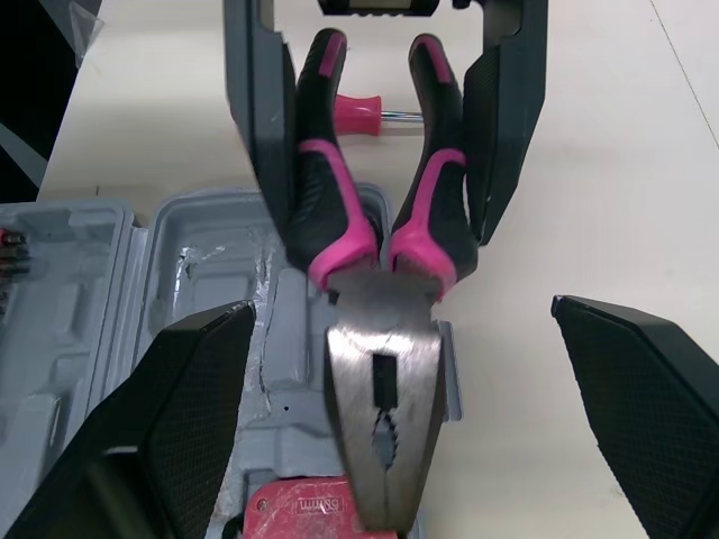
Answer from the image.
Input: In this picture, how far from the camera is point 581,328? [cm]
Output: The z-distance from the camera to point 581,328 is 8.9 cm.
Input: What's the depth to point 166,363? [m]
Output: Looking through the camera, point 166,363 is about 0.067 m away.
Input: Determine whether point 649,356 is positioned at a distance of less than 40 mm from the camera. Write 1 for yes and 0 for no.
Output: 0
